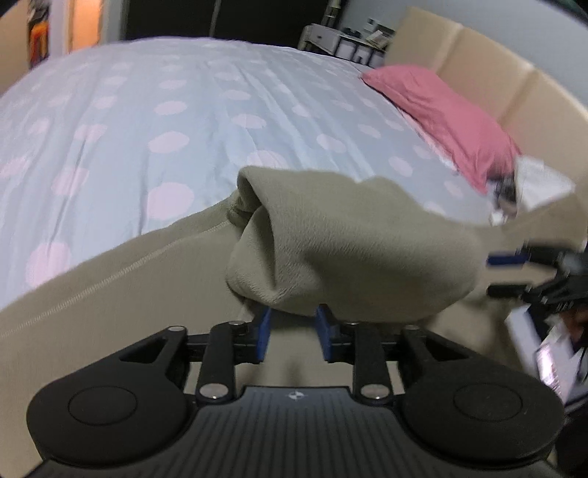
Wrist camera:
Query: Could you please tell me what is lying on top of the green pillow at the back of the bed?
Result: The pillow towards the back is pink rather than green, and nothing appears to be lying on it.
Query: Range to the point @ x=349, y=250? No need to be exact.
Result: 18cm
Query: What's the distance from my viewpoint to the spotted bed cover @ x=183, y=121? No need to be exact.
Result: 48cm
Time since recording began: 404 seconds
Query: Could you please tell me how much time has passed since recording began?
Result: 404 seconds
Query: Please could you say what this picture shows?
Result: It shows a black gripper held above a crumpled greyish-beige garment on a bed with a polka-dot cover.
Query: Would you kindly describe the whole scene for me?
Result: A black two-fingered gripper reaches over a bed, where a greyish-beige garment is spread out and partly bunched up. The bed has a pale cover with round spots, and a pink pillow rests towards the back. On the right, part of another dark gripper can be seen near the edge of the bed.
